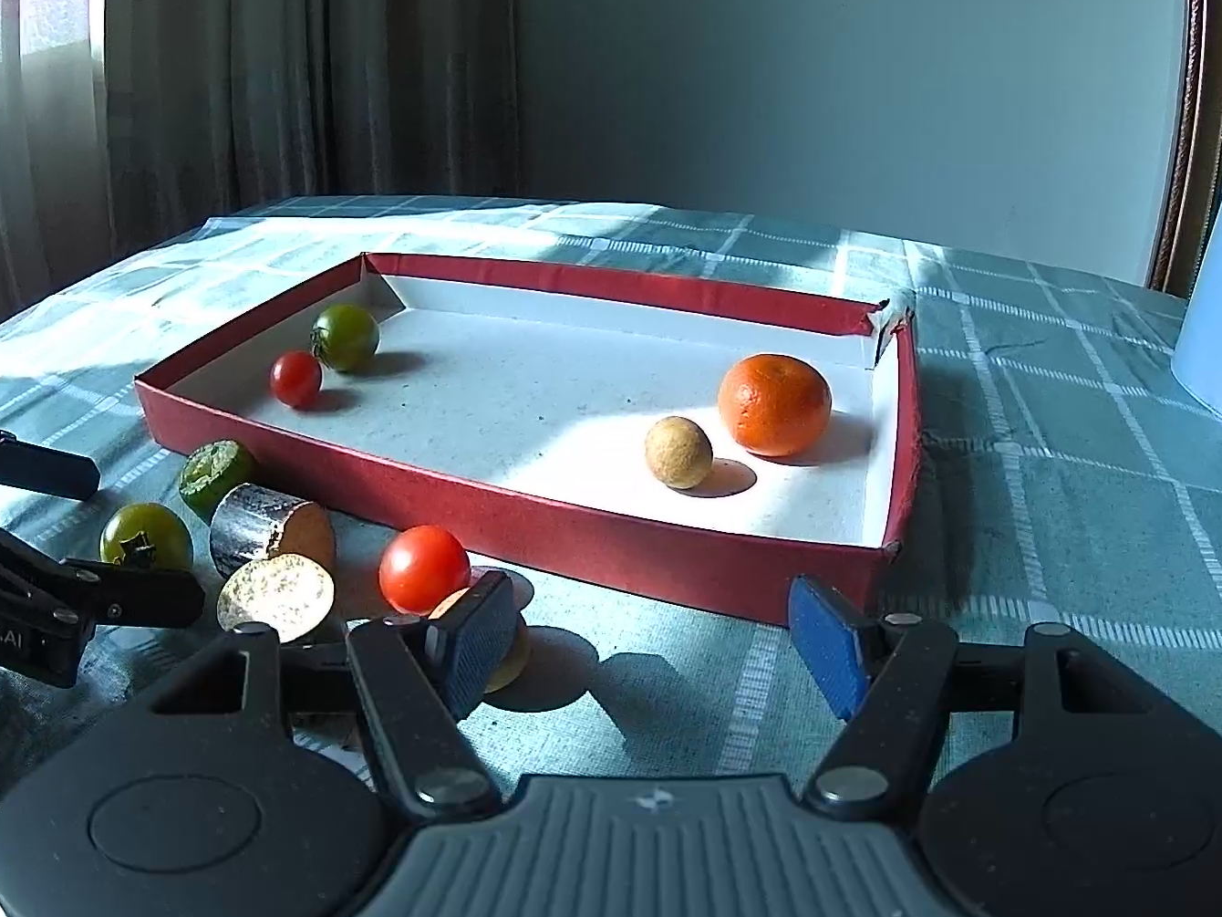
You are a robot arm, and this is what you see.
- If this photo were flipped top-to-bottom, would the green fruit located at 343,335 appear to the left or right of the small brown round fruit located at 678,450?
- Left
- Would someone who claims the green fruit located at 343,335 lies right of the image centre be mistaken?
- Yes
